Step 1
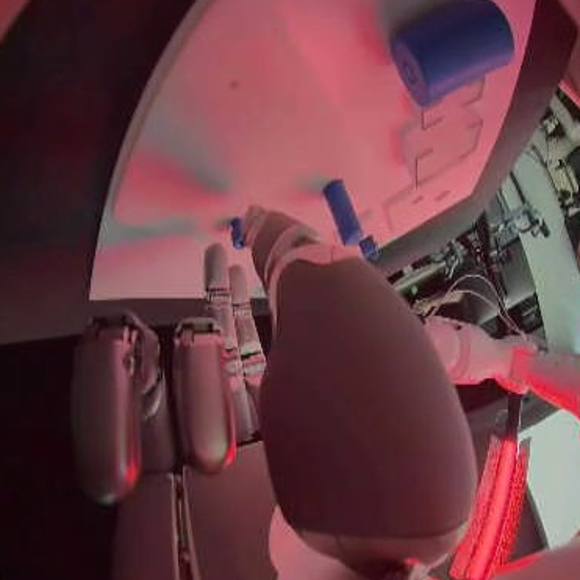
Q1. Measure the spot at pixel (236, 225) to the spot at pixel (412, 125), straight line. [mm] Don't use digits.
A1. one hundred thirty-nine millimetres

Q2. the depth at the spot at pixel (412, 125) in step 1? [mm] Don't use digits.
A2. one hundred twenty-four millimetres

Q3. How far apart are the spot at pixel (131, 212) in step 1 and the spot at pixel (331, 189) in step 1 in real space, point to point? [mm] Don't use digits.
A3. one hundred twenty-nine millimetres

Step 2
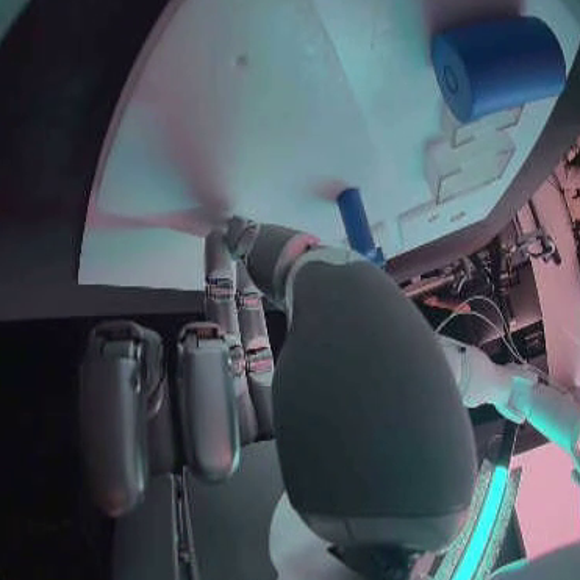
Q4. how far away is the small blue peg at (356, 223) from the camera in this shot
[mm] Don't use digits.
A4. one hundred twenty-three millimetres

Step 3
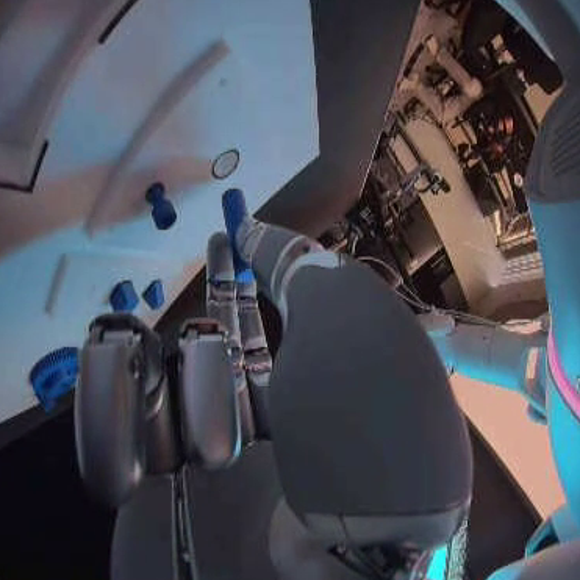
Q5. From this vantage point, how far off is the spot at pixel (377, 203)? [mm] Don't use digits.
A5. five hundred sixty-two millimetres

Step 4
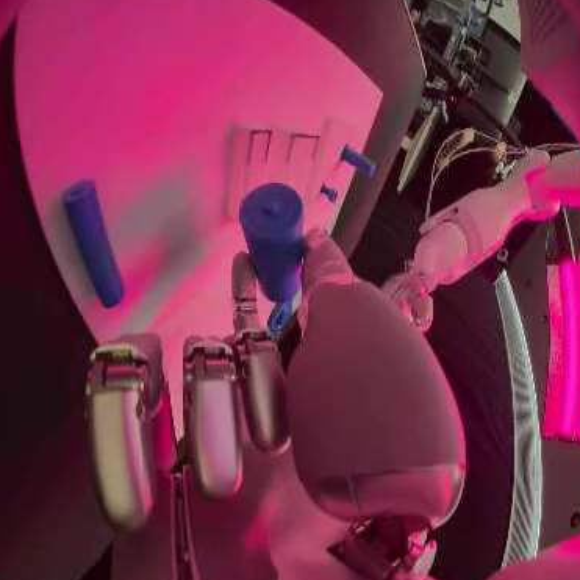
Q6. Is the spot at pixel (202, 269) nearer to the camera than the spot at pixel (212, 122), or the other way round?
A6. the spot at pixel (212, 122)

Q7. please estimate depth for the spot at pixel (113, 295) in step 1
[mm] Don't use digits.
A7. one hundred fifty-eight millimetres

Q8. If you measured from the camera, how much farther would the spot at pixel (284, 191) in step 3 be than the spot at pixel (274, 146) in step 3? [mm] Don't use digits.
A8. eighty-one millimetres

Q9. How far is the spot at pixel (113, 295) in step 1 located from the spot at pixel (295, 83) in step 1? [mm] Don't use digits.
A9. two hundred two millimetres

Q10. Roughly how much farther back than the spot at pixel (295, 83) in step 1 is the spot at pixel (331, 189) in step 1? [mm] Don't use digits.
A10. fifty-seven millimetres

